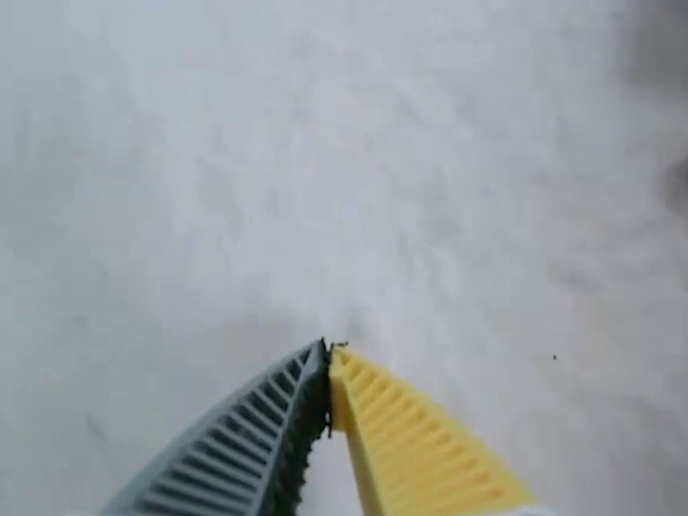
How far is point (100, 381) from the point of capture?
0.15 metres

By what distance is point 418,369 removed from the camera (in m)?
0.15

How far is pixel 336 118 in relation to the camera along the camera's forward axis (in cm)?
17.3

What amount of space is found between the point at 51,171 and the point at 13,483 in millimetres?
87

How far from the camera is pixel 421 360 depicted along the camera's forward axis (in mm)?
153

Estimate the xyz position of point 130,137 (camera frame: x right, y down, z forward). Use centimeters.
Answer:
(-6.6, -3.7, 16.9)

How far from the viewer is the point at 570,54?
0.602 ft

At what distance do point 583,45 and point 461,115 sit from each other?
0.05 meters

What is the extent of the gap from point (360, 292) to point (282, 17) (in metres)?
0.10

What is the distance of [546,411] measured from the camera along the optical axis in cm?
15.0

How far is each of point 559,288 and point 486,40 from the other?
0.09 m

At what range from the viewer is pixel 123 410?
147 mm

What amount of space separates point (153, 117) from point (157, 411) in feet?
0.29

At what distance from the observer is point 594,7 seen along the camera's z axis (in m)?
0.19

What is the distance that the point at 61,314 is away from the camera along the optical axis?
0.15m

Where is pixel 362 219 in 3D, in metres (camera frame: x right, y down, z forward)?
(0.006, -0.012, 0.164)

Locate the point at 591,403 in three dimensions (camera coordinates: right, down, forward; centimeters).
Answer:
(7.0, 4.1, 15.1)

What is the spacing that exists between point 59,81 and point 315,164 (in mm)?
86
